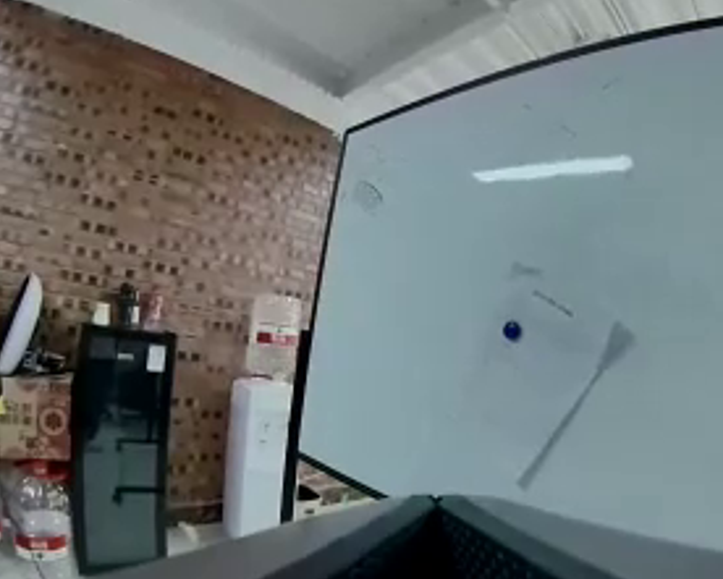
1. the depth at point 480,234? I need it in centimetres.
The camera is separated from point 480,234 by 66.6 cm.
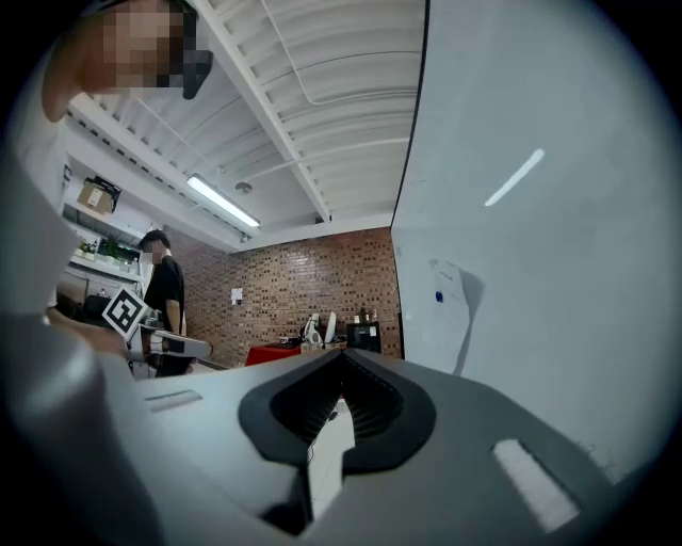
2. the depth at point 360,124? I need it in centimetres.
The camera is separated from point 360,124 by 121.5 cm.
